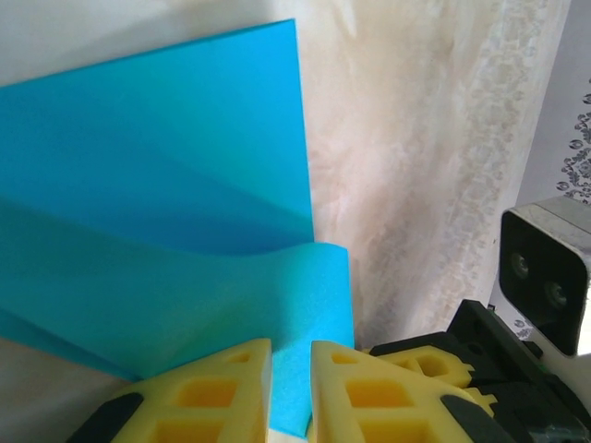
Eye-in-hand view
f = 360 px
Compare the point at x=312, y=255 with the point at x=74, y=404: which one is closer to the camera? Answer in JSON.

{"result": "point at x=74, y=404"}

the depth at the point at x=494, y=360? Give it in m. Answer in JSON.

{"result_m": 0.136}

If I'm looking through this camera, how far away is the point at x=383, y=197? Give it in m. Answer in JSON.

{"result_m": 0.144}

